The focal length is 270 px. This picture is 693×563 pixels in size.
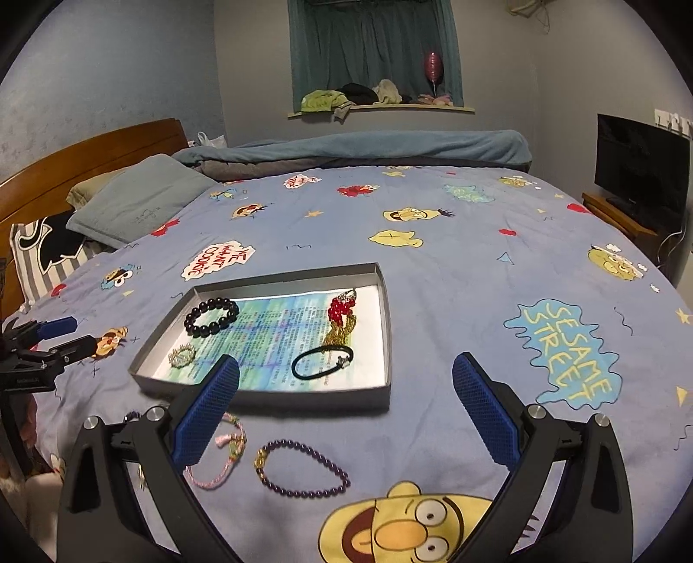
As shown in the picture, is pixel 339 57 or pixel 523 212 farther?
pixel 339 57

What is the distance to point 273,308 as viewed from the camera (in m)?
0.355

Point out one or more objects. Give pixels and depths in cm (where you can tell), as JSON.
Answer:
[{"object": "tray", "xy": [386, 329]}, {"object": "bed", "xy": [455, 282], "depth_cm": 34.2}, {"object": "bedspread", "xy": [455, 303], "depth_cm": 30.6}]

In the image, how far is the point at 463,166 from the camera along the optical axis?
1002 mm

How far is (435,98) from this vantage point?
6.635 feet

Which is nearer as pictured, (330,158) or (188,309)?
(188,309)

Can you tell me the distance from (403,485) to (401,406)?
0.233 feet

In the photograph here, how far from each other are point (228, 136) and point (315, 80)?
0.989m

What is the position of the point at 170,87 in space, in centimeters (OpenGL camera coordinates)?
(-126.5, 144.7, -123.6)

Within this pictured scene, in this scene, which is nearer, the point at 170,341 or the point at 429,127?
the point at 170,341

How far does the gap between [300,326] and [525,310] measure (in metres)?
0.278

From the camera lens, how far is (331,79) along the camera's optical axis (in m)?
2.146

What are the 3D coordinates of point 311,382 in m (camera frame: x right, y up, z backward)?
(-0.030, -0.094, -0.240)

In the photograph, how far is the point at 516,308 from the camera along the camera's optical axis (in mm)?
278

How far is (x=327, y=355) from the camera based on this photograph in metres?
0.268

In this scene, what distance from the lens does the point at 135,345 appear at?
313 mm

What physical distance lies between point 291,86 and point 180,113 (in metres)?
0.975

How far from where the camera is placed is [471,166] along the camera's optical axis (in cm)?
99.3
